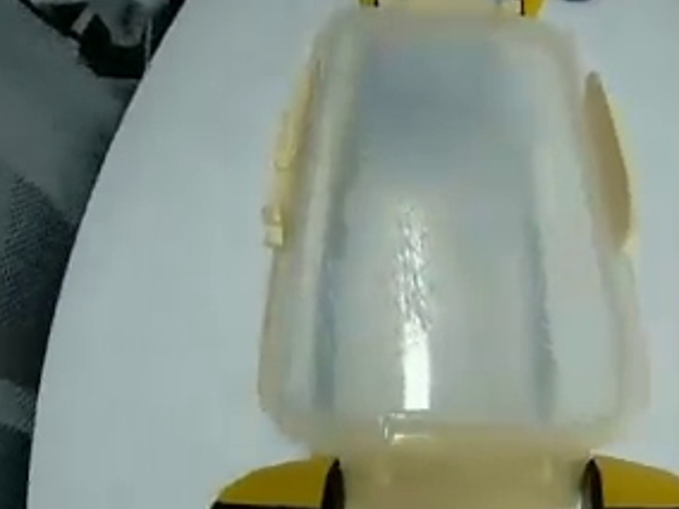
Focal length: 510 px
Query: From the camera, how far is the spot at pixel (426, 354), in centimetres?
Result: 19.0
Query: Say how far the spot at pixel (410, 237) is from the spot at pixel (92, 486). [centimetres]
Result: 20.6
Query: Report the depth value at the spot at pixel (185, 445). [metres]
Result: 0.228
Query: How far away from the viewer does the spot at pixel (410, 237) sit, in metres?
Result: 0.207
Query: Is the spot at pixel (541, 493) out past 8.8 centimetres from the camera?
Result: Yes
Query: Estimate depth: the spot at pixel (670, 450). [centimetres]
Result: 19.7
